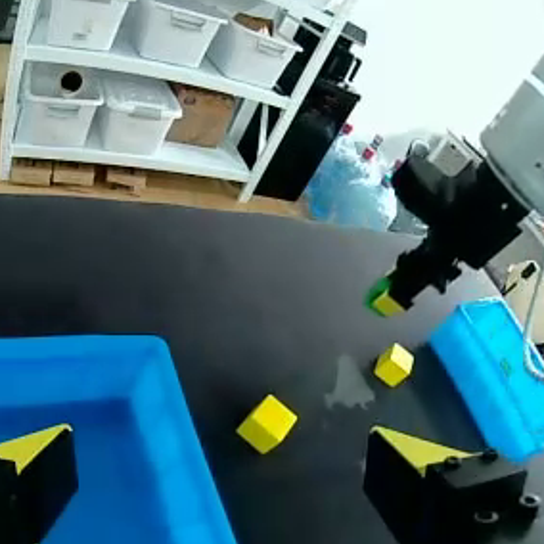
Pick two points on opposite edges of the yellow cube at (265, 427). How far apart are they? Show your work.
Real size ≈ 4.1 cm
Endpoints: (250, 443), (286, 406)
Size in the image = √((286 - 250)² + (443 - 406)²) = 52 px
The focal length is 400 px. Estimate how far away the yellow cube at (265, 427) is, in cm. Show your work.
Depth = focal length × real size / size in the image = 400 × 4.1 / 52 = 31.5 cm
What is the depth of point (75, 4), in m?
0.985
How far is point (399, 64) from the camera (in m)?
2.187
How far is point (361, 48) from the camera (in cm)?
152.4
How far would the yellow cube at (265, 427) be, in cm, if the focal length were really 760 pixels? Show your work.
Depth = focal length × real size / size in the image = 760 × 4.1 / 52 = 59.9 cm
